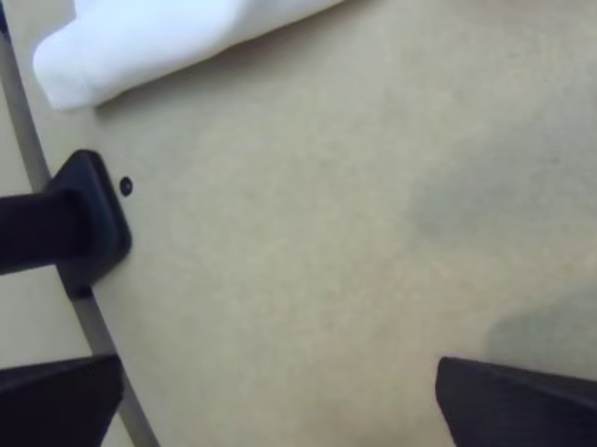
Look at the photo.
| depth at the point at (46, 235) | 17.3 cm. |
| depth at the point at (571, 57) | 9.8 cm. |
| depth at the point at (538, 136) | 10.5 cm. |
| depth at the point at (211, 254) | 16.1 cm. |
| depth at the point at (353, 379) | 13.8 cm. |
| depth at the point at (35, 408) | 6.9 cm. |
